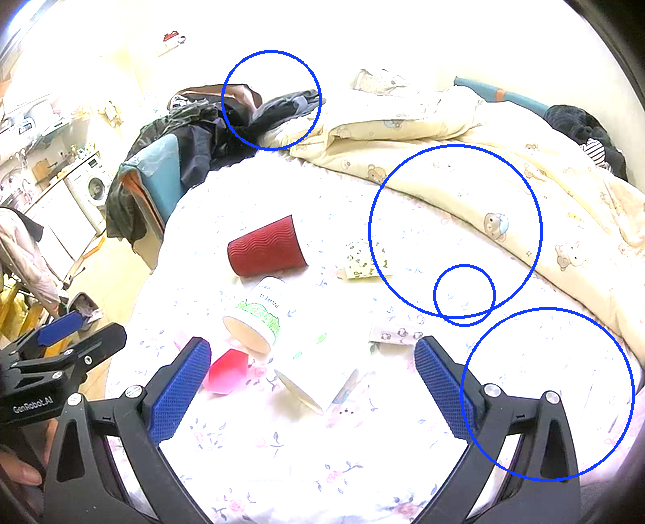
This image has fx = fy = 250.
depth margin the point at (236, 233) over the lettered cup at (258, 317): 220 mm
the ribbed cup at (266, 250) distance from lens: 360 mm
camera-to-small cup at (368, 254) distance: 332 mm
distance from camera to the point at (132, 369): 272 mm
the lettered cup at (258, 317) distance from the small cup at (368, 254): 166 mm
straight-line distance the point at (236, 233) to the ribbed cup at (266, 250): 167 mm
